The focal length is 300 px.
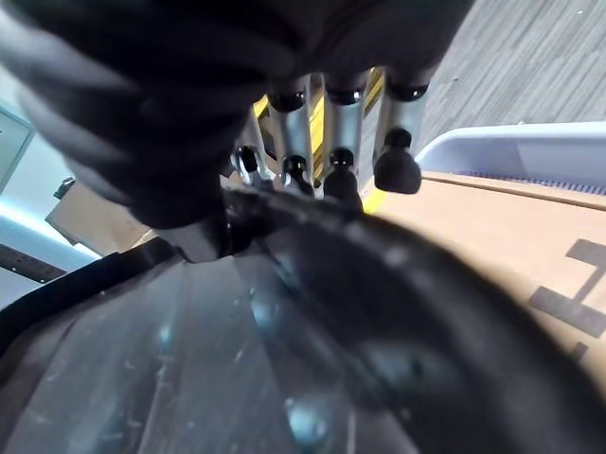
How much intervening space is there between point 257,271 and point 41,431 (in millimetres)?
93

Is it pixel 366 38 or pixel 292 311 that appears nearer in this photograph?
pixel 366 38

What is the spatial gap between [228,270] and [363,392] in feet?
0.196

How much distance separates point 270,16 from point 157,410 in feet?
0.332

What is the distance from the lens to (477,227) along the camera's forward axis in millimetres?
243

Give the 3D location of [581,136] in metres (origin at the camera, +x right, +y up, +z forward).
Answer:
(0.271, 0.096, 0.274)

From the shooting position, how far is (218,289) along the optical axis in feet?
0.337

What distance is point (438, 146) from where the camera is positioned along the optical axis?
0.385m

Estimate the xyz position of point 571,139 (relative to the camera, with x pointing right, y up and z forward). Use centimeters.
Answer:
(26.9, 9.6, 28.3)

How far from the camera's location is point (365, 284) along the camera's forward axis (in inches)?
5.27

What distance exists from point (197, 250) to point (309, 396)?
5.4cm

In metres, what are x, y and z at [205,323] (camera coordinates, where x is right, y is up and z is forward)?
(-0.026, -0.026, 0.095)

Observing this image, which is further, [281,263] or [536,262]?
[536,262]

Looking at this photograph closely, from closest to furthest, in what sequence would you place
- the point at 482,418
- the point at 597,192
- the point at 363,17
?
the point at 363,17 → the point at 482,418 → the point at 597,192

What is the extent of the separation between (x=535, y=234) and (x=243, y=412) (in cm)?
22.9

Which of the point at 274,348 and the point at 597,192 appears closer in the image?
the point at 274,348

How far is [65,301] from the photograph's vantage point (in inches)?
5.69

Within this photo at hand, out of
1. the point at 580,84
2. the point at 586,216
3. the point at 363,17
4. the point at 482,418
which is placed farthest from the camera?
the point at 580,84

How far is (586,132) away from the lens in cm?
26.9

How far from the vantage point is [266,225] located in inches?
4.02

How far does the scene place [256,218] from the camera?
103mm

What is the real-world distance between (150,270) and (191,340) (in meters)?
0.048

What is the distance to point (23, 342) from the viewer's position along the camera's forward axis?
13.3cm
